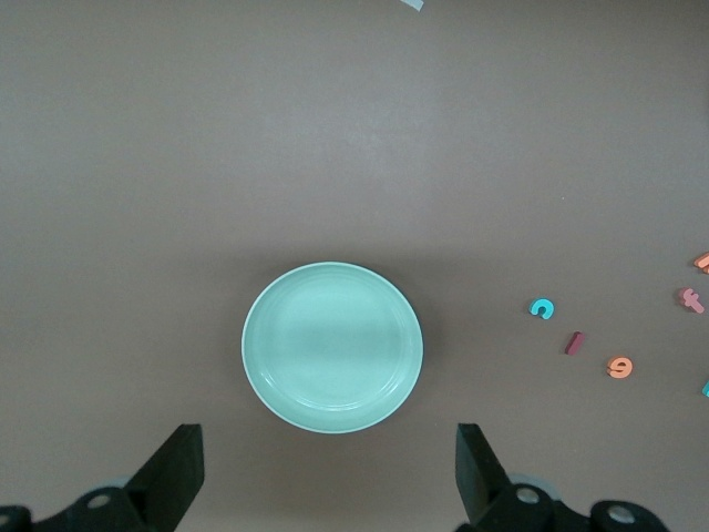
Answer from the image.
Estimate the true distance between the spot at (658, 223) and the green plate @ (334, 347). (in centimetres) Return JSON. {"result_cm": 38.4}
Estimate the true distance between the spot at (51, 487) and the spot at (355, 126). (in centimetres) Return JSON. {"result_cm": 56.9}
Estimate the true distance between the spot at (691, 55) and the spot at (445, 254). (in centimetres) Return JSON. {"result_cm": 31.8}
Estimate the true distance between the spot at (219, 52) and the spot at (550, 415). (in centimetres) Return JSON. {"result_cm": 54.6}
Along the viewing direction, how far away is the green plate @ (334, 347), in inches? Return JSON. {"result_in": 19.3}
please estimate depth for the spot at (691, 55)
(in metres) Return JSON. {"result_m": 0.435}
